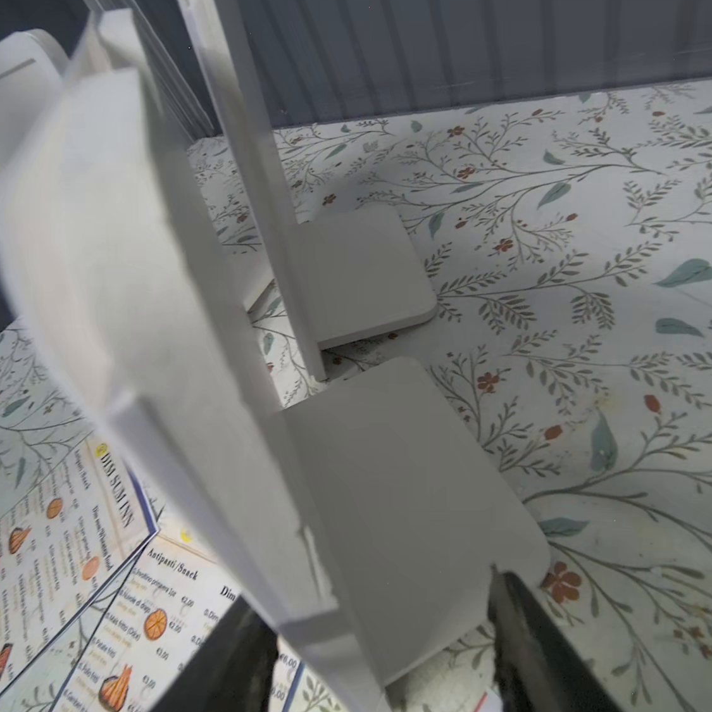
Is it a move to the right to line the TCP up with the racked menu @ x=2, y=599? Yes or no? No.
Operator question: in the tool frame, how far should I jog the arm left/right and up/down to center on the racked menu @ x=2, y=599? Left by 26.7cm, down by 18.3cm.
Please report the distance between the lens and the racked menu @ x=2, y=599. 29.1cm.
